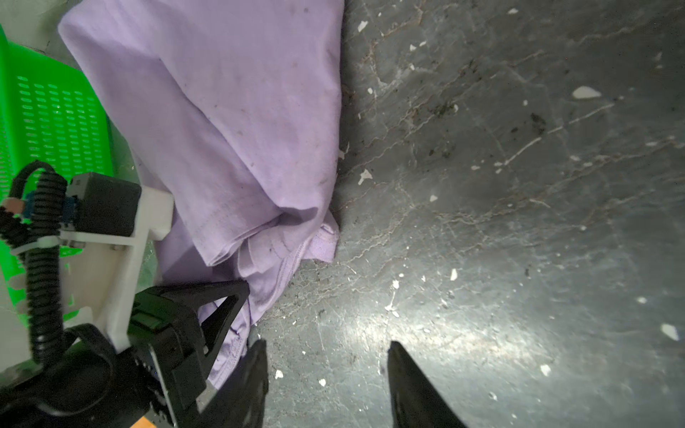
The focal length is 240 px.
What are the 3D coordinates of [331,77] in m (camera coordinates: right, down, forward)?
(0.002, -0.081, 0.151)

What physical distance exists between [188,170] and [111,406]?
135 mm

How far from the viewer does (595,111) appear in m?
0.11

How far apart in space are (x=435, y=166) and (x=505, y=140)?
35mm

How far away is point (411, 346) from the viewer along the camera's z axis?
0.16 metres

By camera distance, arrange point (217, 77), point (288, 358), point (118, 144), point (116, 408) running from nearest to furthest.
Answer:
point (116, 408), point (217, 77), point (288, 358), point (118, 144)

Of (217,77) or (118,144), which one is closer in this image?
(217,77)

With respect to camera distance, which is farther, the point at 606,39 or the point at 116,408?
the point at 116,408

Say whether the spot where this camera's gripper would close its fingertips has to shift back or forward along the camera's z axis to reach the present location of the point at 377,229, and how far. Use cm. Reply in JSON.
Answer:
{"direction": "forward", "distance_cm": 7.2}

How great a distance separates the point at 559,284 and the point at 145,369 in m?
0.23

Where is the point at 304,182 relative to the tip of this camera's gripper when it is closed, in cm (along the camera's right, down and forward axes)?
(-1.5, -7.0, 6.4)

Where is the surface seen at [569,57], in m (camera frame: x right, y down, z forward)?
(0.111, -0.067, 0.110)

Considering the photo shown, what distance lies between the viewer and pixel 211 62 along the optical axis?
17.1 centimetres

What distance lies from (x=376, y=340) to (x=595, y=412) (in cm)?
11.4

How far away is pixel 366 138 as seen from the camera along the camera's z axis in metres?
0.16

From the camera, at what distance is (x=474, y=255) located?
0.14 m

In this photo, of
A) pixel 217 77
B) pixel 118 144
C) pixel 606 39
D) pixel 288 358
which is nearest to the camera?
pixel 606 39

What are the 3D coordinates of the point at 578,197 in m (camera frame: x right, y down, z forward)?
(0.120, -0.008, 0.114)

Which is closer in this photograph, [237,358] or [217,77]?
[217,77]

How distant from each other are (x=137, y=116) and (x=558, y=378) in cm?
31.4

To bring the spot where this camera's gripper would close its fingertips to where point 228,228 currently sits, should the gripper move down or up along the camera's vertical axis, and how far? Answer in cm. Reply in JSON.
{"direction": "up", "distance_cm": 4.2}

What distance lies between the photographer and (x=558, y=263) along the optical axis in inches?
4.75

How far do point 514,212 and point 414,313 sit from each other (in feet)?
0.27

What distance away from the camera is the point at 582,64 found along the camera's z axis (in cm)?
10.8

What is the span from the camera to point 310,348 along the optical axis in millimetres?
210

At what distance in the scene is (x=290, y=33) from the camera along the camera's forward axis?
0.15 meters

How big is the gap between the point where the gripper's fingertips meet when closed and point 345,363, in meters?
0.12
